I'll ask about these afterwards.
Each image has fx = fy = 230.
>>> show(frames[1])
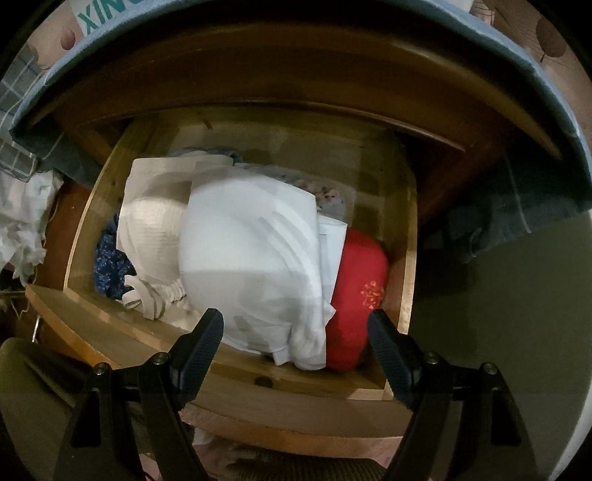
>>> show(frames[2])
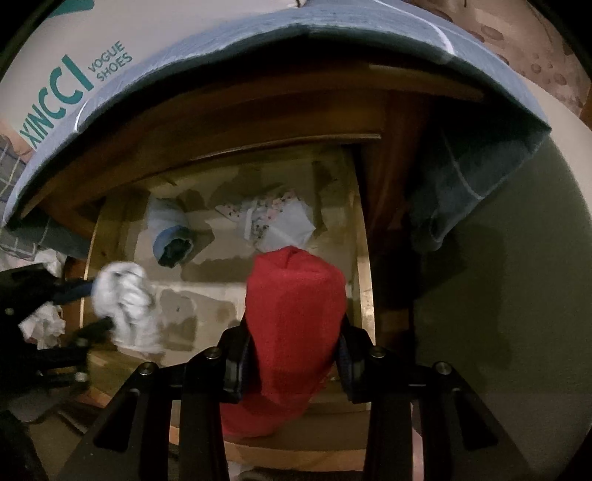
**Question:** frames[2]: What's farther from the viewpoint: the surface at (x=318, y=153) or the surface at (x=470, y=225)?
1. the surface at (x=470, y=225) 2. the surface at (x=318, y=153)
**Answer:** 2.

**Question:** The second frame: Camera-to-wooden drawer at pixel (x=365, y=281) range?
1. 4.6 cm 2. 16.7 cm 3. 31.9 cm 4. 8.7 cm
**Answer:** 2.

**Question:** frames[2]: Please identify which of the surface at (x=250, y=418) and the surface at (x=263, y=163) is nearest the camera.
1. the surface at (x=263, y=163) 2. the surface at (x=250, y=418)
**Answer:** 2.

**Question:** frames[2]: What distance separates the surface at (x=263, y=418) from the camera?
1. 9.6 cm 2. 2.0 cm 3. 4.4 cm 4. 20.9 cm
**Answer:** 1.

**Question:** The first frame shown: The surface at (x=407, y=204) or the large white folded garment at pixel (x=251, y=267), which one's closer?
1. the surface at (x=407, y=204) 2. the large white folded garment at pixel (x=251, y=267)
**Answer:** 2.

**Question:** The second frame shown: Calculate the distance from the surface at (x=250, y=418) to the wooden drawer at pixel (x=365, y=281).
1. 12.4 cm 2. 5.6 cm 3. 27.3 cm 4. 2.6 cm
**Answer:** 1.

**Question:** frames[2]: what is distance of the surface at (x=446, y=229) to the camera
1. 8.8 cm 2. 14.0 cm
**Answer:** 2.

